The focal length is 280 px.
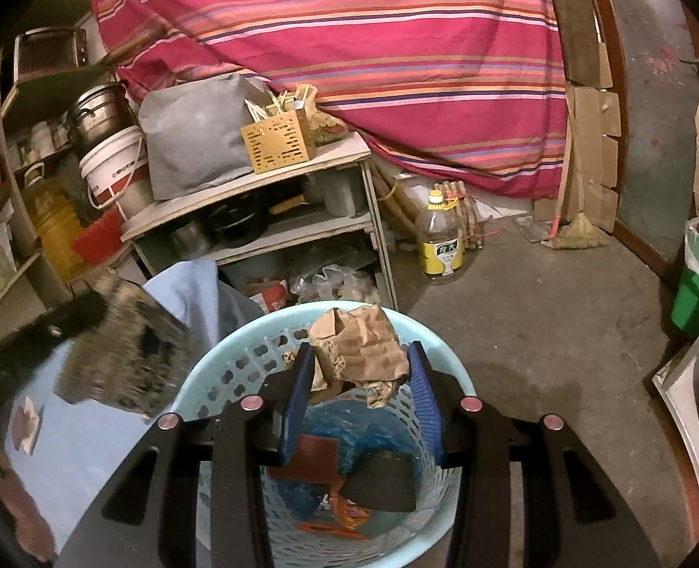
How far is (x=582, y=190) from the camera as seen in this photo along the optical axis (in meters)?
0.962

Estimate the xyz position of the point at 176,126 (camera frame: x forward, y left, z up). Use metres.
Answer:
(0.606, 0.493, 0.440)

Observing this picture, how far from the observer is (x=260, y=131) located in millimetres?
598

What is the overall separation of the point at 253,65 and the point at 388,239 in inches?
33.12

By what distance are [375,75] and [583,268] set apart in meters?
1.097

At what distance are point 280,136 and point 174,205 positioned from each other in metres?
0.399

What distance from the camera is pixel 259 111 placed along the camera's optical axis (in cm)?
59.6

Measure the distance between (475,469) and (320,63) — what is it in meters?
1.032

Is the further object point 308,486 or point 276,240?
point 276,240

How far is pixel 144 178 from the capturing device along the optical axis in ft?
2.687

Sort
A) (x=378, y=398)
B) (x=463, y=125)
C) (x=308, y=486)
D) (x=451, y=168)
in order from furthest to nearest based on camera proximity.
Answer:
(x=451, y=168), (x=463, y=125), (x=308, y=486), (x=378, y=398)

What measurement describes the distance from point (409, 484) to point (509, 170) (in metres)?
1.196

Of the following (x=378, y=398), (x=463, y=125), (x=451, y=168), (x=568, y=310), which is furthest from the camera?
(x=451, y=168)

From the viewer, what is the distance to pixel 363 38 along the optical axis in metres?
0.685

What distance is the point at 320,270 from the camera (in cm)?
98.0

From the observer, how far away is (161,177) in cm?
79.5

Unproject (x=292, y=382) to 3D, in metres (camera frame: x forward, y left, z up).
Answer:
(0.093, 0.020, -0.034)

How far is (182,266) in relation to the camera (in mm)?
494

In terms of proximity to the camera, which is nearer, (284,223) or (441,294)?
(284,223)

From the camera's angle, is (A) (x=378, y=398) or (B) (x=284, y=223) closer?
(A) (x=378, y=398)

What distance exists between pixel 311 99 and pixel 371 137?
32.9 cm

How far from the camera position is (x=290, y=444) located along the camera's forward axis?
0.072 meters

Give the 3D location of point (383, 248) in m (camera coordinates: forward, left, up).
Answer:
(0.769, -0.092, 0.096)
